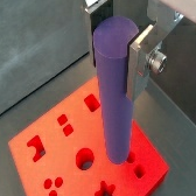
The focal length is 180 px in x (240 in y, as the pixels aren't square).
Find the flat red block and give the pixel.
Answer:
(90,165)

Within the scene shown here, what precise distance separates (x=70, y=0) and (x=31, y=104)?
0.246 metres

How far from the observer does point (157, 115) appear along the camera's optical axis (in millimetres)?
435

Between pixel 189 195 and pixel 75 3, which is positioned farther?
pixel 75 3

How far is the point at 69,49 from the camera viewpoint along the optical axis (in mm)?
536

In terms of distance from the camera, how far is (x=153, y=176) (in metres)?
0.319

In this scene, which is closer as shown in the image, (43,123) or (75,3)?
(43,123)

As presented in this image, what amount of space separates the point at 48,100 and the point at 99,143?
0.192m

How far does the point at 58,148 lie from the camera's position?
0.363m

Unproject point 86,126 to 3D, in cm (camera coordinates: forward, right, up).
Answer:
(38.1, -2.3, -4.5)

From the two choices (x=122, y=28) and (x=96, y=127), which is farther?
(x=96, y=127)

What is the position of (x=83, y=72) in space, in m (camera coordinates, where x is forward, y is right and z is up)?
(0.521, -0.040, 0.053)

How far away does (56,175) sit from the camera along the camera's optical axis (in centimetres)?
33.7

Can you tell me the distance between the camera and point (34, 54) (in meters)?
0.503

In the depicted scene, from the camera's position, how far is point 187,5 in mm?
70

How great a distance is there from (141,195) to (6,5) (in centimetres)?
46.7

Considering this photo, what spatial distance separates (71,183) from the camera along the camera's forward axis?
1.075 feet

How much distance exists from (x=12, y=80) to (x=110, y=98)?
16.12 inches
